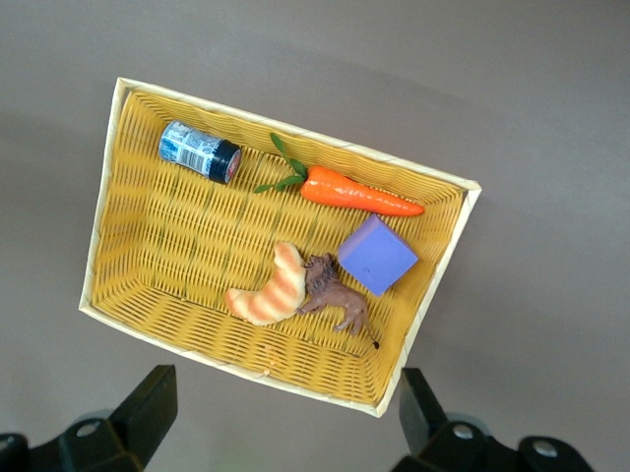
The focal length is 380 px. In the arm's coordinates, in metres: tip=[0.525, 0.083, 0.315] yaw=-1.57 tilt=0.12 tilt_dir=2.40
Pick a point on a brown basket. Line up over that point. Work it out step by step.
Brown basket: at (178, 238)
Where the gripper would land: (327, 234)
Gap right in the image ~ -0.190 m
Gap up in the image ~ -0.007 m
Image right, in the arm's axes = (cos(yaw), sin(yaw)) = (cos(-1.57), sin(-1.57)) = (0.001, -1.000)
Image up, in the arm's axes = (-sin(yaw), cos(yaw)) = (1.000, 0.001)
Move = gap right * image right + gap up * image up = -0.190 * (0.001, -1.000) + (-0.007) * (1.000, 0.001) = (-0.007, 0.190) m
Goal = tip + move = (0.525, 0.083) + (-0.007, 0.190) = (0.518, 0.273) m
Distance to move = sqrt((-0.007)**2 + 0.190**2) = 0.190 m
Lined up before moving (within 0.02 m)? 0.190 >= 0.02, so no
